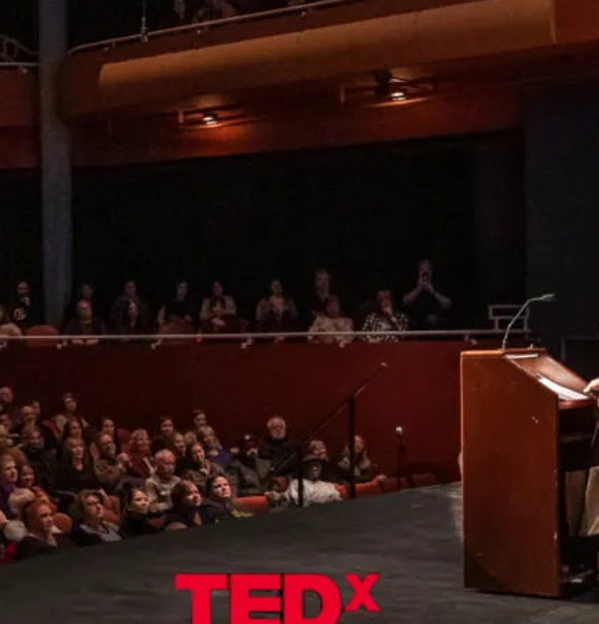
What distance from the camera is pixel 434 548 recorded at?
574 centimetres

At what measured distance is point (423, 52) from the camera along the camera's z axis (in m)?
12.2

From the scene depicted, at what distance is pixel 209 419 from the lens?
12.4m

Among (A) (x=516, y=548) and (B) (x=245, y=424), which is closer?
(A) (x=516, y=548)

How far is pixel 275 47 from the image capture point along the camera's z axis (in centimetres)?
1309

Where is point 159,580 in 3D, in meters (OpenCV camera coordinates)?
(-0.49, 0.93, 5.02)

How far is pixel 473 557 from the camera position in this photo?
474cm

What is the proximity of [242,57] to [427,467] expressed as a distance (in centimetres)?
425

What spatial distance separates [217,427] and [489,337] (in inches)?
97.7

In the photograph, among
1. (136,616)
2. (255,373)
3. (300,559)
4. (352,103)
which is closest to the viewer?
(136,616)

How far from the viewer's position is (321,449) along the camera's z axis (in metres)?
10.0

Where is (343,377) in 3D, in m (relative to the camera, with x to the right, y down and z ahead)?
(0.36, 0.53, 11.89)

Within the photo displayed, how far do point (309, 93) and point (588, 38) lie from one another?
11.9 feet

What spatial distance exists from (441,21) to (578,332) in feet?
9.32

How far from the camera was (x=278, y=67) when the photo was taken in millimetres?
13070

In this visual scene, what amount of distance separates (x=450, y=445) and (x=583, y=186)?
2.58m

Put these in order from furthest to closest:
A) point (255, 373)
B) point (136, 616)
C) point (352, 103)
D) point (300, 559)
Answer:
point (352, 103)
point (255, 373)
point (300, 559)
point (136, 616)

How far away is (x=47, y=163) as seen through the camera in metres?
15.6

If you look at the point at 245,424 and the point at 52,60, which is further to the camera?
the point at 52,60

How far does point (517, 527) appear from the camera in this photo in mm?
4597

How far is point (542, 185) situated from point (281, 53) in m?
2.59

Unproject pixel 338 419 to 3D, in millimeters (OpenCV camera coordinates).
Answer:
(316, 872, 11892)

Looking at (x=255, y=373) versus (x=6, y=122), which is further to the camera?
(x=6, y=122)
